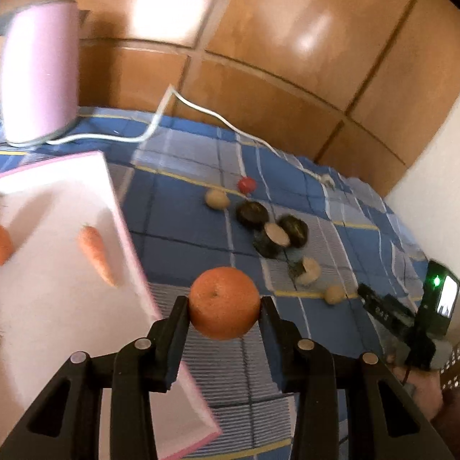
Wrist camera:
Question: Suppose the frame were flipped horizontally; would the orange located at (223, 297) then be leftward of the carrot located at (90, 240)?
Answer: Yes

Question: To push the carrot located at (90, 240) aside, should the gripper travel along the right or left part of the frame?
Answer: Left

